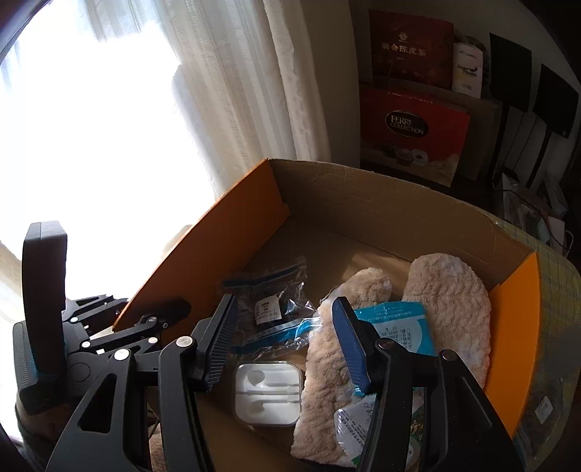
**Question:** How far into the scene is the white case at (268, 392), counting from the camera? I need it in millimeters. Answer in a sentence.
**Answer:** Looking through the camera, the white case at (268, 392) is about 161 mm away.

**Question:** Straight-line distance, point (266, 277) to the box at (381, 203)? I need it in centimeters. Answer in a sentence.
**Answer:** The vector from point (266, 277) to the box at (381, 203) has a length of 14.4 cm.

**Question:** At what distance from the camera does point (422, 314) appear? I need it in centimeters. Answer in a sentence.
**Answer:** Point (422, 314) lies at roughly 14.9 cm from the camera.

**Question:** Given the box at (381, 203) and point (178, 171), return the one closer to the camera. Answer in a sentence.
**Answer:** Looking at the box at (381, 203) and point (178, 171), the camera sits closer to the box at (381, 203).

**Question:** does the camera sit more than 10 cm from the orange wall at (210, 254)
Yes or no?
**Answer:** yes

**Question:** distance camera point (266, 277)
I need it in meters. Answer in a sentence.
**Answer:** In this image, the depth of point (266, 277) is roughly 0.244 m.

